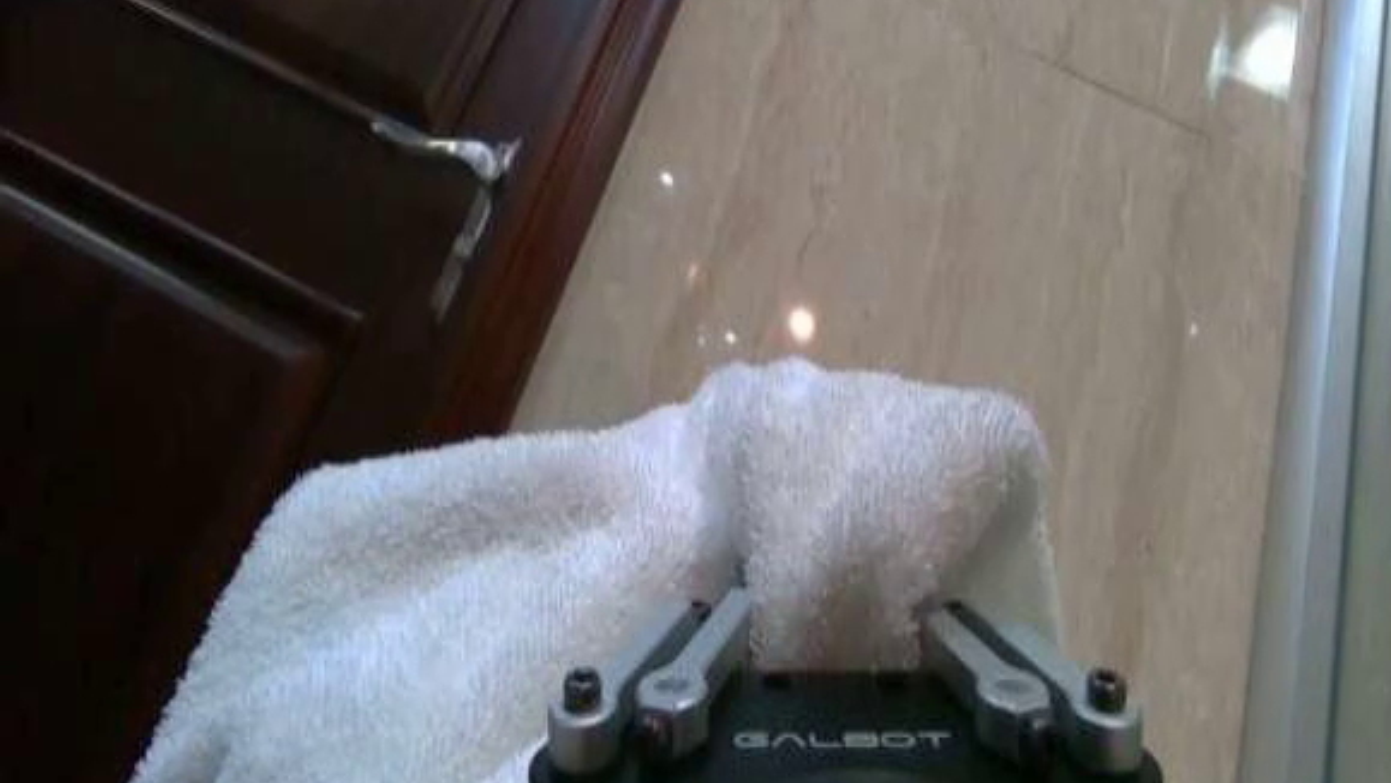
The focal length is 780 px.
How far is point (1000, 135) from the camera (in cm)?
63.0
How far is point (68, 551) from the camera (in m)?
0.603
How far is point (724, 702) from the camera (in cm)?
13.8
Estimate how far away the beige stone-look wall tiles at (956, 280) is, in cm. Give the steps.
Physical size ≈ 54.2 cm
Opposite edges: (586, 238), (1288, 318)
Size in pixels = √((1288 − 586)² + (318 − 238)²) = 707 px
Distance from the camera = focal length × physical size / size in pixels = 780 × 54.2 / 707 = 59.8 cm
